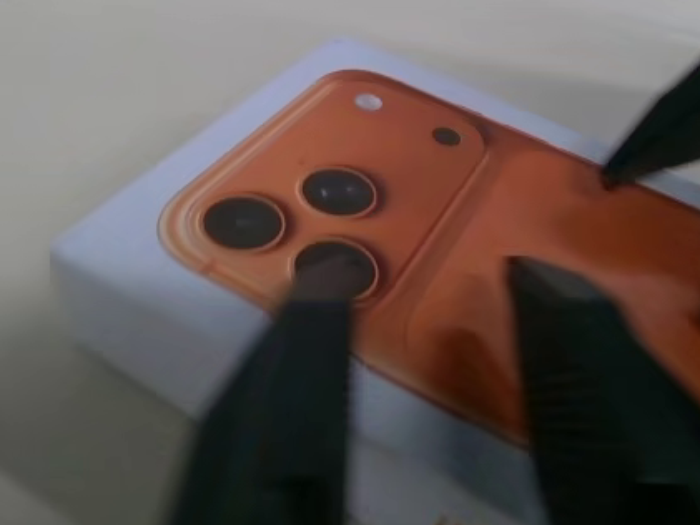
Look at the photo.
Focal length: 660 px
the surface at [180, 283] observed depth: 10.9 cm.
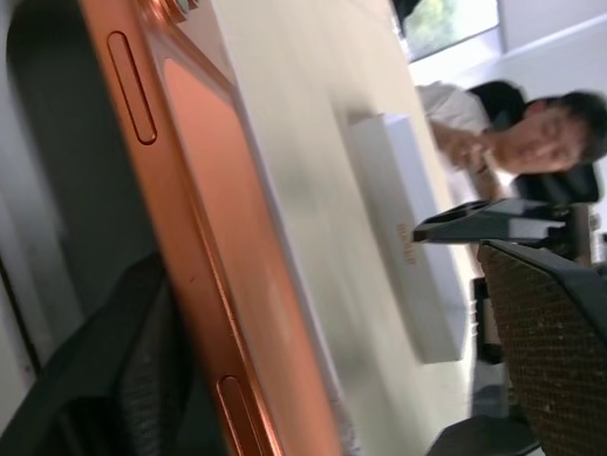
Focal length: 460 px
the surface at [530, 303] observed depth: 8.2 cm.
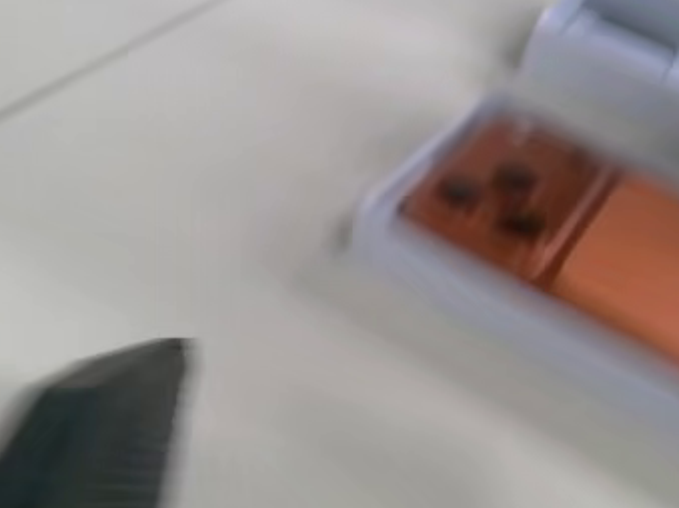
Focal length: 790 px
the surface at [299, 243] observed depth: 22.1 cm.
